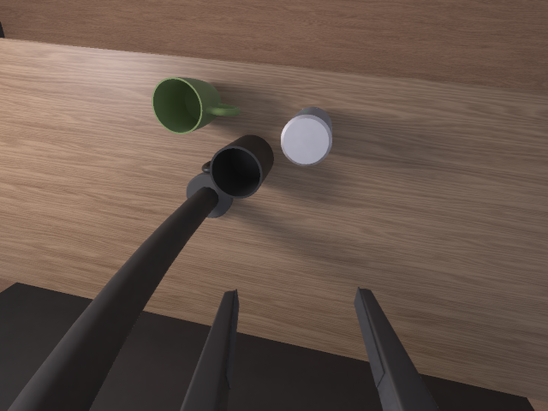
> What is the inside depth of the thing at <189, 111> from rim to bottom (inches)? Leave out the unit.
3.5
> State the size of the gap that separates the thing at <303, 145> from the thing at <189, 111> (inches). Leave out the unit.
3.1
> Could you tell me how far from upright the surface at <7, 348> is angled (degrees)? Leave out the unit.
0
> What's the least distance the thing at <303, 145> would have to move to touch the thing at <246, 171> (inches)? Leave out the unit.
1.7
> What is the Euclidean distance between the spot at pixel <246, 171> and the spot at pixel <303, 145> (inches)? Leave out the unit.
7.1
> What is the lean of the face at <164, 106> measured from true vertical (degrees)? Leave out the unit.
1
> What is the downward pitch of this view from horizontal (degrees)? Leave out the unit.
64
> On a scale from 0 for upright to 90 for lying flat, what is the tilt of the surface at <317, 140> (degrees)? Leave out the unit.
90
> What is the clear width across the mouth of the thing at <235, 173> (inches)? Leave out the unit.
3.0
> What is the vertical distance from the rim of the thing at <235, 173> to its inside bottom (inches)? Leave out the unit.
3.6
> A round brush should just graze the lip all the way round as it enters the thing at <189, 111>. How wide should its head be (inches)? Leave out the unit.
2.8
